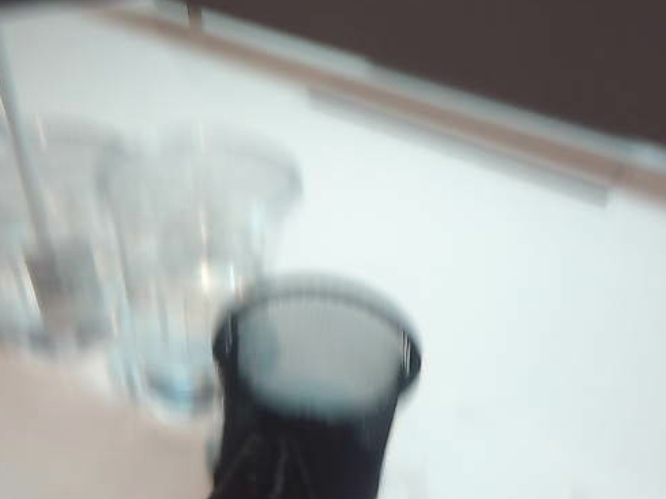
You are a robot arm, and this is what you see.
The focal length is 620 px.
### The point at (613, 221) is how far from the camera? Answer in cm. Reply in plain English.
The estimated depth of the point at (613, 221) from the camera is 60.4 centimeters.

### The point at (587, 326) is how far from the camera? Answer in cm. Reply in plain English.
The estimated depth of the point at (587, 326) from the camera is 46.1 centimeters.

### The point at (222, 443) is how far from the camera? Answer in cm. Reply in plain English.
The estimated depth of the point at (222, 443) from the camera is 29.8 centimeters.

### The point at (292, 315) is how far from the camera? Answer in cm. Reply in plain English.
The estimated depth of the point at (292, 315) from the camera is 30.9 centimeters.

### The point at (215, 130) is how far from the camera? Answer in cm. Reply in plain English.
The estimated depth of the point at (215, 130) from the camera is 67.8 centimeters.

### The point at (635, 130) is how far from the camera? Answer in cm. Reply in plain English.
The estimated depth of the point at (635, 130) from the camera is 71.7 centimeters.

